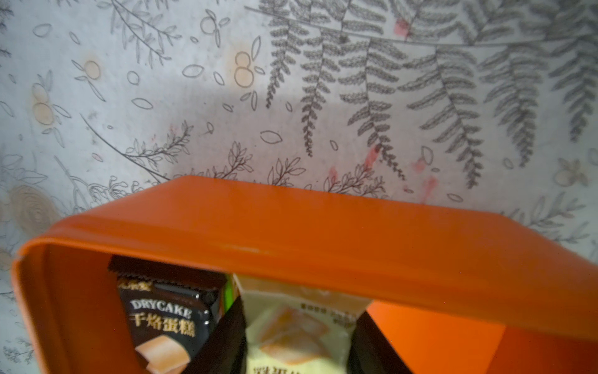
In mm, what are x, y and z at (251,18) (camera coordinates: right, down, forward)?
(-18, -65, 86)

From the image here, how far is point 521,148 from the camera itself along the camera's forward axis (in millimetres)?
84

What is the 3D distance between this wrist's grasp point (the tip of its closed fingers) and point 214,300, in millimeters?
36

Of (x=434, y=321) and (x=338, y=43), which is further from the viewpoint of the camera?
(x=434, y=321)

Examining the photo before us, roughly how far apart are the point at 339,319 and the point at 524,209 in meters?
0.092

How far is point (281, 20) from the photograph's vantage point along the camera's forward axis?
8.4cm

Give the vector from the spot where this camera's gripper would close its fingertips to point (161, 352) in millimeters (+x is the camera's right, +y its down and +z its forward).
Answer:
(-64, 22, 3)

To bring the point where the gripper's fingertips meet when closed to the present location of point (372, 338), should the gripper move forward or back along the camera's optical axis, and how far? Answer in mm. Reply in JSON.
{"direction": "back", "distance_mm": 29}

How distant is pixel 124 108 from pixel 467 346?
8.15 inches

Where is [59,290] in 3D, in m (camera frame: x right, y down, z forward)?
(-0.083, 0.034, 0.073)

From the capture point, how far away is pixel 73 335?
0.080m

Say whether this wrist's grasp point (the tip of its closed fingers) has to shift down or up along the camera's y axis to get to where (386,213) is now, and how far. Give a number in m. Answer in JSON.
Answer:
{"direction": "up", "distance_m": 0.041}

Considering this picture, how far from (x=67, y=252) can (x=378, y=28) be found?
137 mm

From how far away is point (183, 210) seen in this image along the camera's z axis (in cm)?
7.1

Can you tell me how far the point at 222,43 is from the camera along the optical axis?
0.090 m

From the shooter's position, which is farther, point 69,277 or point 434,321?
point 434,321

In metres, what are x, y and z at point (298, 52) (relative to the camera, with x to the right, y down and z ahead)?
(0.001, -0.052, 0.087)

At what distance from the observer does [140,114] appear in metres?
0.104

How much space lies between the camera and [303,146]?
0.096 meters

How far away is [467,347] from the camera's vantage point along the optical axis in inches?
4.24

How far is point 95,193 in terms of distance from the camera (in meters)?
0.120

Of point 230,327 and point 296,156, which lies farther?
point 296,156

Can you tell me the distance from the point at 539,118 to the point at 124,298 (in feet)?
0.599

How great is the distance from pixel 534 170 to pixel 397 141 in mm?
55

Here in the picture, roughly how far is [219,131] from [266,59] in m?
0.037
